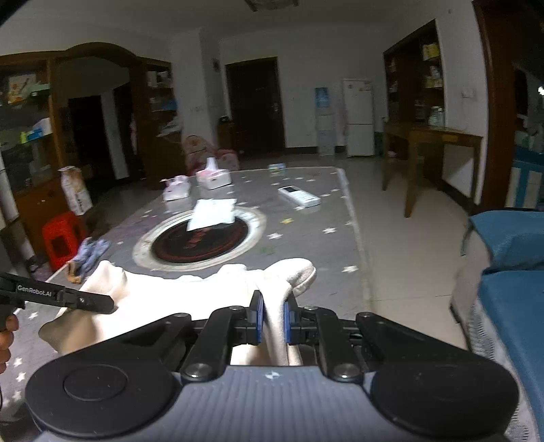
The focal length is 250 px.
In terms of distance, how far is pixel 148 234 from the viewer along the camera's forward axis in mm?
608

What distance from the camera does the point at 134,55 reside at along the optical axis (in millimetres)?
2525

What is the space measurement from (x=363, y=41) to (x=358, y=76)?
0.78m

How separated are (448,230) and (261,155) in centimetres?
368.0

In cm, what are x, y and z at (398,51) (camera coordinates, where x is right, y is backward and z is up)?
(206.8, -292.2, 300.8)

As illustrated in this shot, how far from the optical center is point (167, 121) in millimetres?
3657

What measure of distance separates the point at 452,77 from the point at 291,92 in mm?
3127

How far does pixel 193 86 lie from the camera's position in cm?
361.8

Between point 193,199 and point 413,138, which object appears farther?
point 413,138

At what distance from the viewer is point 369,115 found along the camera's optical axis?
3.84 metres

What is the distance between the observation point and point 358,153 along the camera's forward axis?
13.727 feet

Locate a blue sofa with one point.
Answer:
(510,289)

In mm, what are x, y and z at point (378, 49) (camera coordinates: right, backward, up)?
(2017, -3498, 3508)

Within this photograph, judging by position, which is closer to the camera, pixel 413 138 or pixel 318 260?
pixel 318 260

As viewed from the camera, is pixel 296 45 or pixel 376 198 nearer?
pixel 376 198

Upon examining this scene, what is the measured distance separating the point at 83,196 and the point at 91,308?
7.714ft

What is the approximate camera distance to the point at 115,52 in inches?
85.51

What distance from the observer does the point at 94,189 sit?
3.85 meters
